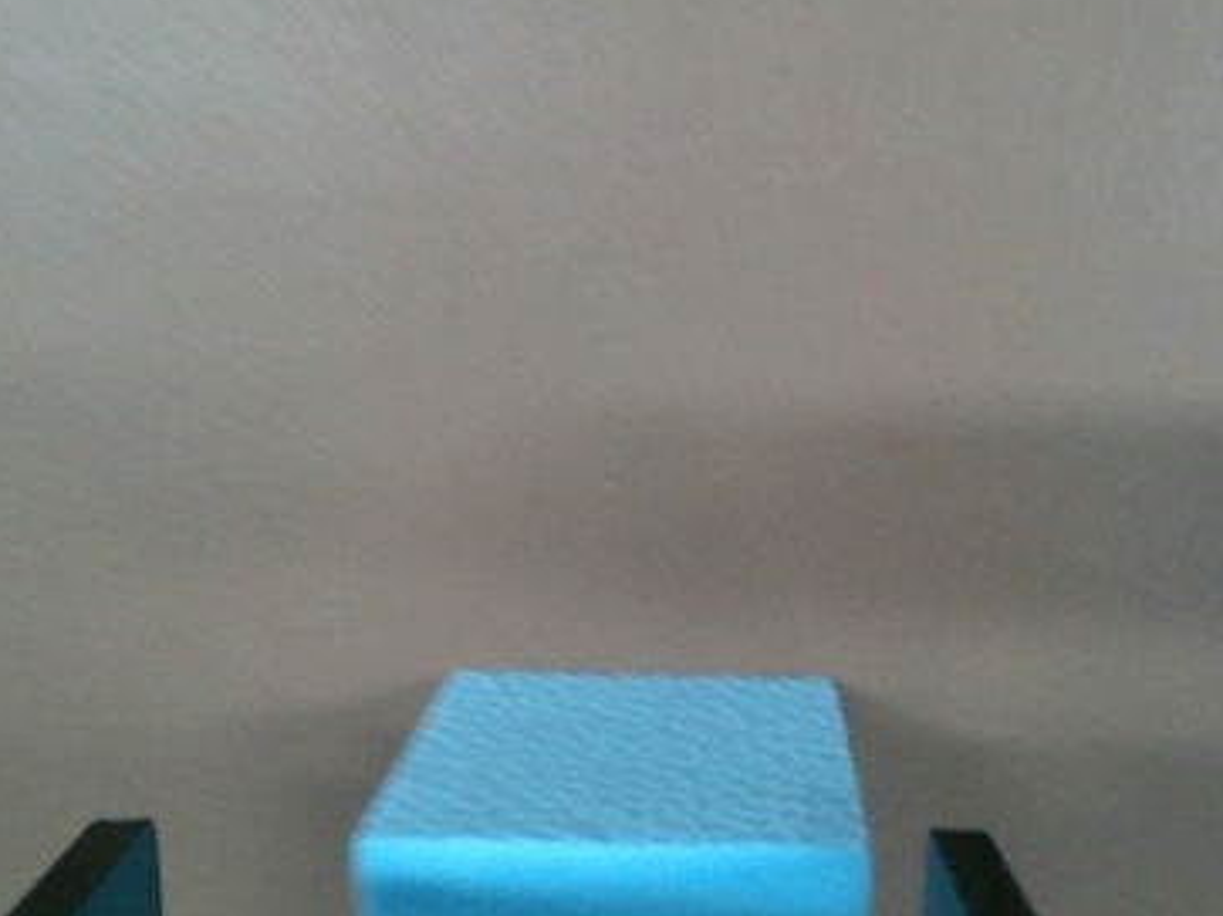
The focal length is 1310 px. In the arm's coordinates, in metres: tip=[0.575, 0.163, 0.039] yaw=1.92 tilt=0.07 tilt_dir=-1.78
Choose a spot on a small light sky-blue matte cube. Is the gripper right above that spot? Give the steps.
Small light sky-blue matte cube: pixel (613, 870)
Where the gripper would land: (554, 859)
Error right in the picture ~ 0.009 m
Error up in the picture ~ 0.006 m
Picture right, in the arm's axes = (cos(yaw), sin(yaw)) = (cos(1.92), sin(1.92)) = (-0.342, 0.940)
Picture up, in the arm's axes = (-sin(yaw), cos(yaw)) = (-0.940, -0.342)
Move = error right * picture right + error up * picture up = 0.009 * (-0.342, 0.940) + 0.006 * (-0.940, -0.342) = (-0.009, 0.006) m
New position = tip + move = (0.575, 0.163) + (-0.009, 0.006) = (0.566, 0.169) m
Length of the move = sqrt((-0.009)**2 + 0.006**2) = 0.011 m
Lined up (within 0.02 m)? 0.011 < 0.02, so yes
